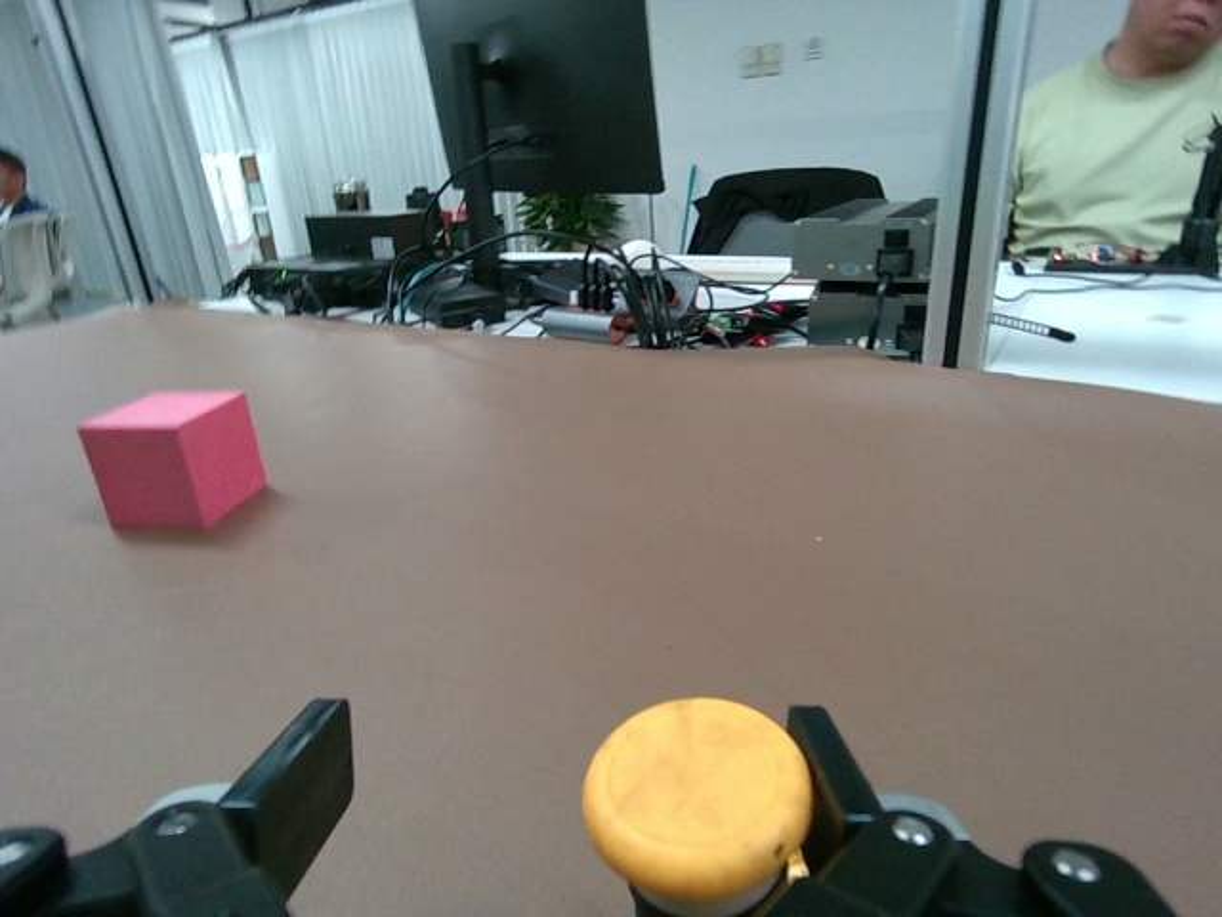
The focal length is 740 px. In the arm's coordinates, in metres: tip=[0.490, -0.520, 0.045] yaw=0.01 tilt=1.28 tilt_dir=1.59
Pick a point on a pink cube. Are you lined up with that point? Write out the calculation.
Pink cube: pixel (176, 463)
Going straight down, the gripper lands at: (585, 908)
Error right in the picture ≈ -0.216 m
Error up in the picture ≈ 0.223 m
Picture right, in the arm's axes = (cos(yaw), sin(yaw)) = (cos(0.01), sin(0.01)) = (1.000, 0.010)
Picture up, in the arm's axes = (-sin(yaw), cos(yaw)) = (-0.010, 1.000)
Move = error right · picture right + error up · picture up = -0.216 · (1.000, 0.010) + 0.223 · (-0.010, 1.000) = (-0.218, 0.221) m
Target = tip + move = (0.490, -0.520) + (-0.218, 0.221) = (0.272, -0.299) m
Length of the move = √((-0.218)² + 0.221²) = 0.310 m
Lined up (within 0.02 m)? 0.310 ≥ 0.02, so no
